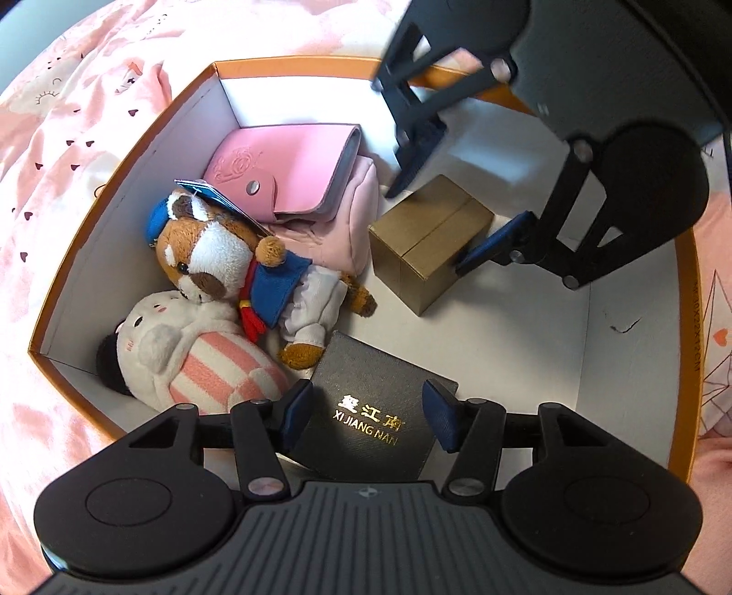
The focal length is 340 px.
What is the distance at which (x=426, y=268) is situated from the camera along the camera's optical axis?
0.169 m

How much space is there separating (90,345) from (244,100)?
7.55 inches

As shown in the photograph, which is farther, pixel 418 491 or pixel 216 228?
pixel 216 228

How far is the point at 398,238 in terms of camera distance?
17.6cm

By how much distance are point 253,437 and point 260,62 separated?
210 millimetres

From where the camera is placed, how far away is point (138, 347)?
5.87 inches

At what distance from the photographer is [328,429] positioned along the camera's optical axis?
0.553 feet

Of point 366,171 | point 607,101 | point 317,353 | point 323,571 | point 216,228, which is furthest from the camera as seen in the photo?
point 366,171

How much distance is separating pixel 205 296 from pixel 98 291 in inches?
2.63

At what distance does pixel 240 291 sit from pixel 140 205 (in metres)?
0.083

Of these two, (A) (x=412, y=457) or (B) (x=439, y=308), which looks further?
(B) (x=439, y=308)

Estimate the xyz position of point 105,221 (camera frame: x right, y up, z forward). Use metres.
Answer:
(-0.142, 0.046, 0.142)

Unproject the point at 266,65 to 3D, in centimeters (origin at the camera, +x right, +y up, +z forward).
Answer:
(-6.4, 15.2, 17.0)

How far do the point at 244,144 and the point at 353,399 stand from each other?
18.7 centimetres

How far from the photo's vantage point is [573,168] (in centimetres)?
9.9

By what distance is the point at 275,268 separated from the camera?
17.4cm

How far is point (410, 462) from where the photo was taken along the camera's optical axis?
0.161 metres

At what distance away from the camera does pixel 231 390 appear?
14.3 centimetres

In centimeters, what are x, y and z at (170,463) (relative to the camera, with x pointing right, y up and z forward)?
(-4.3, -3.4, 6.0)

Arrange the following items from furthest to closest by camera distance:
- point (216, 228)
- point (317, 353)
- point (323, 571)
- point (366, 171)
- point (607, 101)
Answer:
point (366, 171)
point (317, 353)
point (216, 228)
point (607, 101)
point (323, 571)

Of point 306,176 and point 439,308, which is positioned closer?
point 306,176

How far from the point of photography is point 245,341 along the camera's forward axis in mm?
169

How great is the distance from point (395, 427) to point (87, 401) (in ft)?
0.489
